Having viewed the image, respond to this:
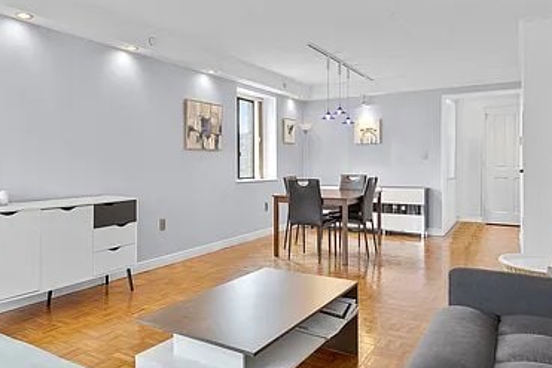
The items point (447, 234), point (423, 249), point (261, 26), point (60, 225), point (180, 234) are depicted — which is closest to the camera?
point (60, 225)

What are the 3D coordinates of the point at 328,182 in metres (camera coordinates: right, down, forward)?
(0.81, -0.03, 7.72)

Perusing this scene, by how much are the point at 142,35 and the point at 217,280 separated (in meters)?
2.35

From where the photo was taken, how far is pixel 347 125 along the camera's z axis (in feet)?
24.8

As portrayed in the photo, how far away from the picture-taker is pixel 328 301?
2.34 meters

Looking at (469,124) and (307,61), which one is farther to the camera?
(469,124)

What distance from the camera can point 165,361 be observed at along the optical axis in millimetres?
1818

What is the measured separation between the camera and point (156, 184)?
4.57 meters

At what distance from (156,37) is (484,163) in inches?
258

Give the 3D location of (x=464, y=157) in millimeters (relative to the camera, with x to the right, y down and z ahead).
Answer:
(3219, -476, 8523)

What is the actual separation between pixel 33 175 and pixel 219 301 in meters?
1.99

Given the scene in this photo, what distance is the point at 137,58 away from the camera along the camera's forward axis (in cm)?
429

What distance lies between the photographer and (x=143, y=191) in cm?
441

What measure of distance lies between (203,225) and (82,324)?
2.45 m

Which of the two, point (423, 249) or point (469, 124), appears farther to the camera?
point (469, 124)

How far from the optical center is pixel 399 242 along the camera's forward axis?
21.2 ft

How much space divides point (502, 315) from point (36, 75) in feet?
10.9

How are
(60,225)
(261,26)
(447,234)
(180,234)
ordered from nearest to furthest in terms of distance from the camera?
(60,225) < (261,26) < (180,234) < (447,234)

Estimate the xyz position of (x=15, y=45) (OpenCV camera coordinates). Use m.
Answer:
(-1.93, -1.03, 3.13)

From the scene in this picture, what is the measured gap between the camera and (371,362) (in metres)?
2.60

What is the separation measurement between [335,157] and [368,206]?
7.84ft

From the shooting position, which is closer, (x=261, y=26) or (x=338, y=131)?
(x=261, y=26)

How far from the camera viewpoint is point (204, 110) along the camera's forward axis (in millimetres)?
5272
